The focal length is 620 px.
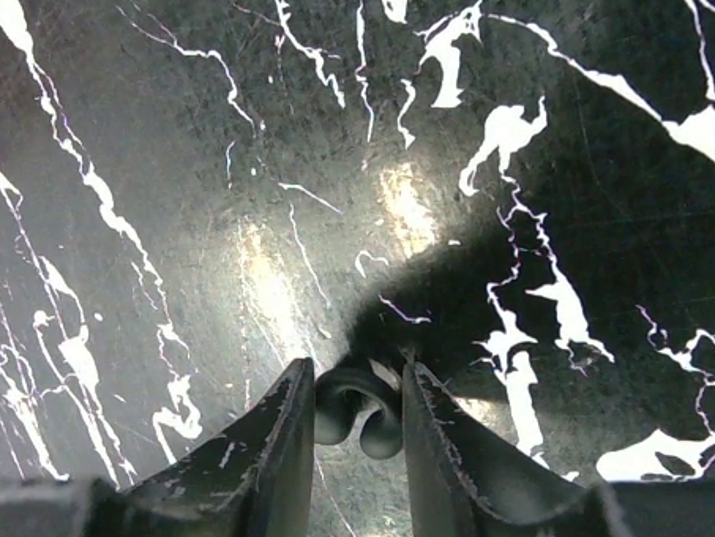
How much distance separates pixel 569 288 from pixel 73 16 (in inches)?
5.44

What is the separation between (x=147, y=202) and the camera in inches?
6.68

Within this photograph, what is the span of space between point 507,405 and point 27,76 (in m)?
0.155

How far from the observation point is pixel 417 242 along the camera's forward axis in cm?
13.9

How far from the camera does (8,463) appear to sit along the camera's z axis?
0.825 feet

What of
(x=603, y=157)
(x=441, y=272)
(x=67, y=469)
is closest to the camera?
(x=603, y=157)

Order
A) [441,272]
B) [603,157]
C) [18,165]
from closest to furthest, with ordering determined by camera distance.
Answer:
1. [603,157]
2. [441,272]
3. [18,165]

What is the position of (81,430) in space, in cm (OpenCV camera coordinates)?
(-10.0, 5.8, 22.1)

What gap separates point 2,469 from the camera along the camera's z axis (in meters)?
0.255

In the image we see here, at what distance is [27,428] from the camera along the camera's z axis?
236 mm

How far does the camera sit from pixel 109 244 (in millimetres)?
181

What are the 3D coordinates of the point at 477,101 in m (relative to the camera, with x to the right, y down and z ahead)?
(0.024, -0.033, 0.123)

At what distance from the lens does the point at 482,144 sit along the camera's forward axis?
12.6 centimetres

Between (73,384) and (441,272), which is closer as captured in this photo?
(441,272)

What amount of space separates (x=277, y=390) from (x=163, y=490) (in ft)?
0.152

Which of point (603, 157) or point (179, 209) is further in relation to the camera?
point (179, 209)

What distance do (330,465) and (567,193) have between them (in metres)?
0.101

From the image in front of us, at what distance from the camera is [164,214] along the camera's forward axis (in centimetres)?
16.8

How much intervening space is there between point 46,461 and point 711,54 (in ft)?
0.825

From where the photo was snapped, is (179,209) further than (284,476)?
Yes

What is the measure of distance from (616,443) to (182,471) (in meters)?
0.097

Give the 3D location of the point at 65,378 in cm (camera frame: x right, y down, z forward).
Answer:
(-10.1, 3.8, 21.4)

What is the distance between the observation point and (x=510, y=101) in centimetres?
12.0
